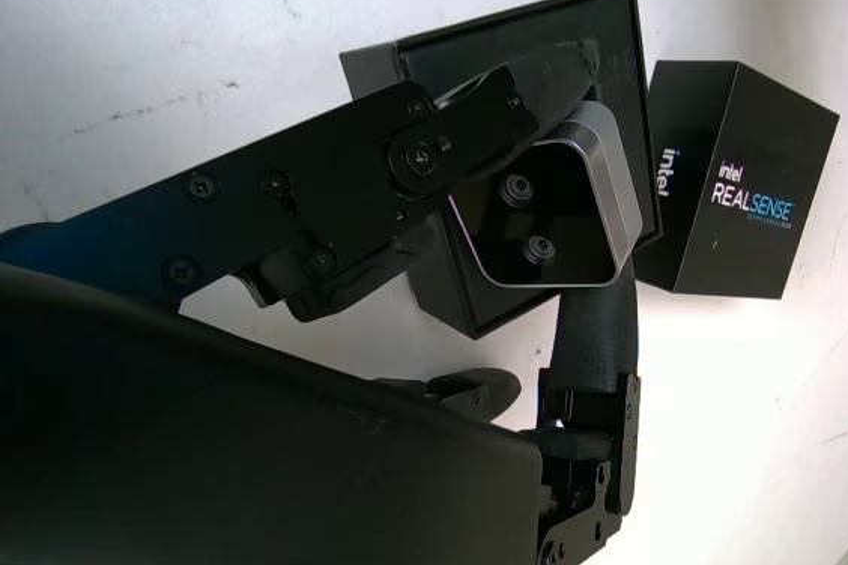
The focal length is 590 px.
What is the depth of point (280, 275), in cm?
7.9
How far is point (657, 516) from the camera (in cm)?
35.5
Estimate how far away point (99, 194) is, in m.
0.15
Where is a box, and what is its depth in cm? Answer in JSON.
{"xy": [740, 140], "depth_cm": 23.7}
